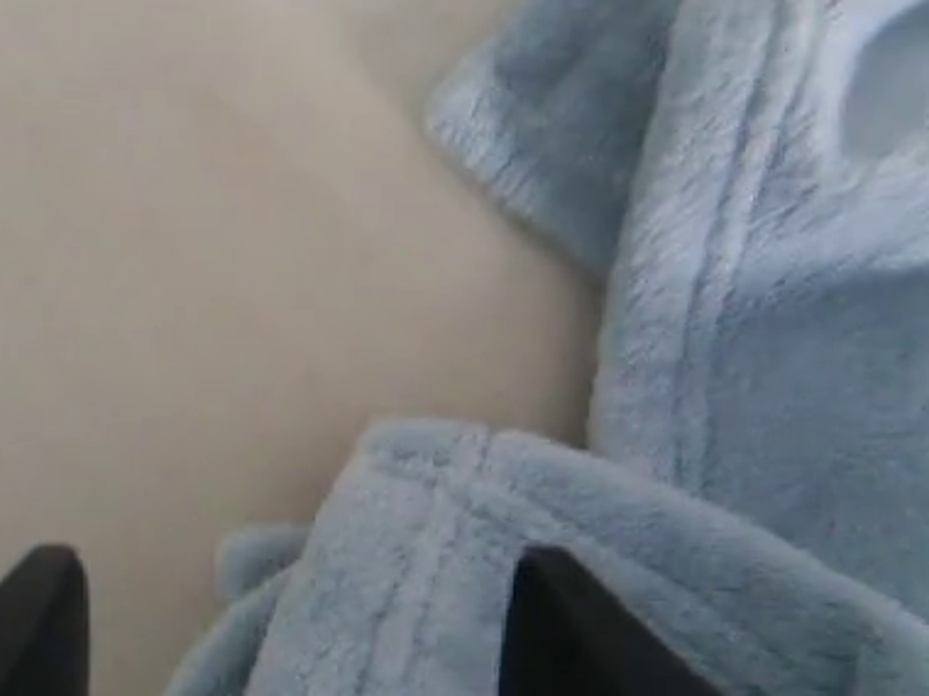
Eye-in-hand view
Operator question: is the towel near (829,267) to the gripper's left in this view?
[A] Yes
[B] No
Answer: [B] No
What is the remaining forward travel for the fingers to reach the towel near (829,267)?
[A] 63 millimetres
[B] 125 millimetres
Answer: [B] 125 millimetres
